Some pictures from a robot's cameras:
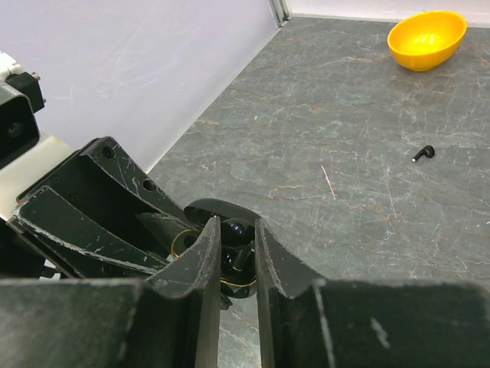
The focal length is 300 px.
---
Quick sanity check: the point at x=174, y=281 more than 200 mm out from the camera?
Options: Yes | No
No
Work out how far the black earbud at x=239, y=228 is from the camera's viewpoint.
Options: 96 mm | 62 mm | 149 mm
149 mm
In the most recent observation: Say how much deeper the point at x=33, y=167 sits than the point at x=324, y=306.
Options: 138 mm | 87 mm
138 mm
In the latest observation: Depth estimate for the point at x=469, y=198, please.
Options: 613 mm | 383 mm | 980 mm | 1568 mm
383 mm
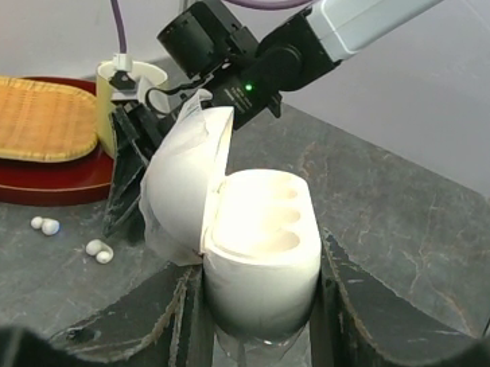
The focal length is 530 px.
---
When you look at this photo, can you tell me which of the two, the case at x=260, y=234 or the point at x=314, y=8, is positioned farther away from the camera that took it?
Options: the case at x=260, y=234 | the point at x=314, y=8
the point at x=314, y=8
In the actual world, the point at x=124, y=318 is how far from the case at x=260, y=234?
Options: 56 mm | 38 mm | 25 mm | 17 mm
38 mm
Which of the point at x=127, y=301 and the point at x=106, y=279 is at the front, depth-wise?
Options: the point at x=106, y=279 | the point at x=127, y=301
the point at x=127, y=301
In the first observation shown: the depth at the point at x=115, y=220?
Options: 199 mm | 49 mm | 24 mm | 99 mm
199 mm
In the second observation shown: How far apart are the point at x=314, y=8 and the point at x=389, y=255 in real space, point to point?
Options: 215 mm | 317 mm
317 mm
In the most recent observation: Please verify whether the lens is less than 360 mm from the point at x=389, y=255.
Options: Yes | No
No
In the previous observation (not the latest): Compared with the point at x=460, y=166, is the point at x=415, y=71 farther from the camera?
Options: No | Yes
Yes
